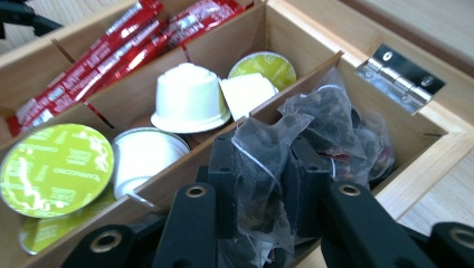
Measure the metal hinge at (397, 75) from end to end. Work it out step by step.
True size ≈ 3.8 cm
Edges: (371, 56), (430, 99)
Apparent size = √((430 − 371)² + (99 − 56)²) = 73 px
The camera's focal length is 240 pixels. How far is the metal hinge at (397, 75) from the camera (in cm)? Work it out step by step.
Depth = focal length × true size ÷ apparent size = 240 × 3.8 ÷ 73 = 12.5 cm
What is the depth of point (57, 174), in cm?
12.7
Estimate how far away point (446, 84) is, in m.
0.120
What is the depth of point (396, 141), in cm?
14.0
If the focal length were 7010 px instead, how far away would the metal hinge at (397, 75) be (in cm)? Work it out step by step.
Depth = focal length × true size ÷ apparent size = 7010 × 3.8 ÷ 73 = 364.9 cm
